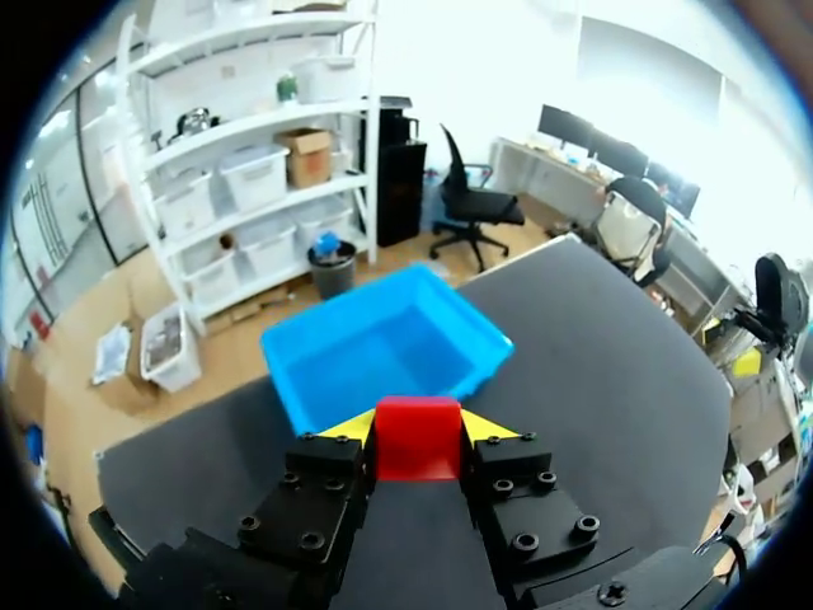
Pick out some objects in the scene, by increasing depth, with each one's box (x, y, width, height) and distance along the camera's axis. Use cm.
blue plastic tray: [260, 264, 253, 171]; 36.6 cm
white storage shelf: [144, 99, 223, 73]; 79.0 cm
white plastic bin: [221, 145, 69, 65]; 83.5 cm
cardboard box: [276, 128, 56, 60]; 98.9 cm
white plastic bin: [180, 241, 60, 63]; 99.3 cm
white plastic bin: [236, 212, 63, 65]; 112.7 cm
white storage shelf: [164, 174, 203, 81]; 117.2 cm
gray trash can: [307, 241, 50, 59]; 123.1 cm
black office chair: [429, 126, 96, 146]; 133.7 cm
white plastic bin: [292, 196, 61, 52]; 135.0 cm
black computer monitor: [539, 105, 56, 44]; 199.3 cm

